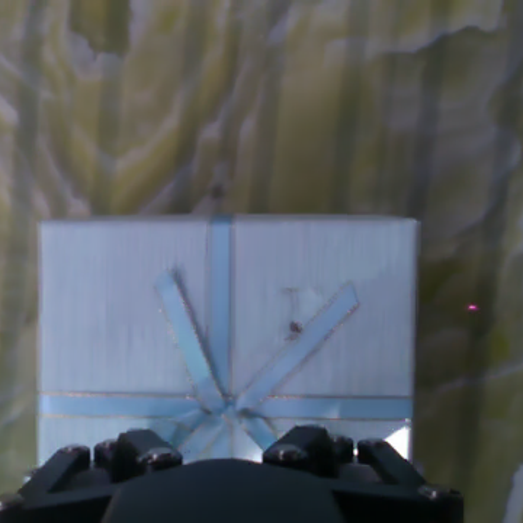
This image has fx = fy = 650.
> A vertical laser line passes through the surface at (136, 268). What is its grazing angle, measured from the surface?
90°
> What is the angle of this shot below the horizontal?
84°
